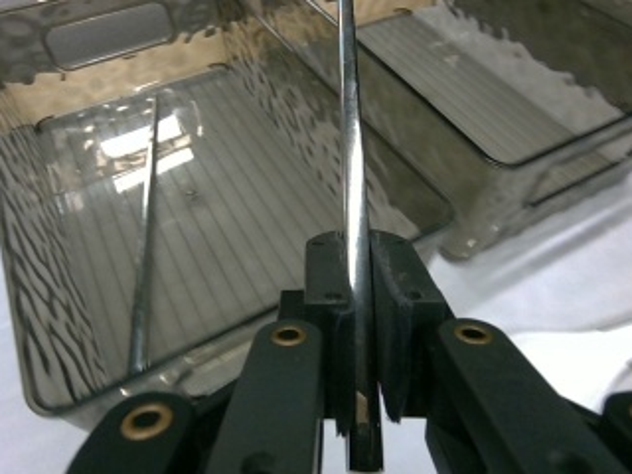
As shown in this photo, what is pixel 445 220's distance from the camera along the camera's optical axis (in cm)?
16.0

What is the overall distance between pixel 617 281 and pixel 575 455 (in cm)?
23.0

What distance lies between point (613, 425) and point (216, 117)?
0.300 meters

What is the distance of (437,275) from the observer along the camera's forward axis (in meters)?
0.234

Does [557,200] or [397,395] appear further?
[557,200]

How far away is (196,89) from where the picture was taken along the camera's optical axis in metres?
0.331

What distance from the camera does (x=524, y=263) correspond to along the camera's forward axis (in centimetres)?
23.8

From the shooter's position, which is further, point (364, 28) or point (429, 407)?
point (364, 28)

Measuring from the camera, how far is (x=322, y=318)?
0.077 m

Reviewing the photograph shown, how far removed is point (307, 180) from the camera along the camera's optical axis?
0.893 feet

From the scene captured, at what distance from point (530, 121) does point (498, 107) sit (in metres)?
0.025

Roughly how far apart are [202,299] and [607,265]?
0.224 meters

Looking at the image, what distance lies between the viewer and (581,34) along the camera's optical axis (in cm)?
27.2

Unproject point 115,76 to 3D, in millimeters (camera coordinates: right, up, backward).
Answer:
(-149, 119, -318)

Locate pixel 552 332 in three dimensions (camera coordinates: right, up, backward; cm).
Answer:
(11.4, -4.6, -20.5)

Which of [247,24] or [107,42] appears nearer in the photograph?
[247,24]

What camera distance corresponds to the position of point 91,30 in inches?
11.32
